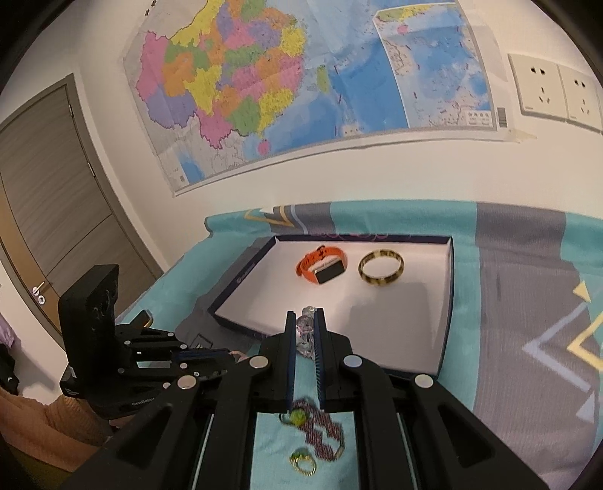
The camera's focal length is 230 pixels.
Prompt: What depth does the camera see point x=341, y=292 at?
Response: 11.5 in.

Prompt: What depth does the camera see point x=170, y=130 at?
Response: 20.4 in.

Prompt: What depth does the camera see point x=213, y=325 at?
Response: 12.8 in.

Prompt: What depth does the camera see point x=282, y=301 at?
Response: 12.4 in.

Prompt: What depth does the camera see point x=400, y=394 at?
Response: 2.5 in.

Prompt: What depth does the camera see point x=492, y=340 at?
Response: 6.3 in.

Prompt: does point x=392, y=139 exceed 24 in in distance from the camera
Yes or no?
Response: No.

Prompt: what is distance between point x=392, y=139 and point x=400, y=394
Response: 13.2 in.

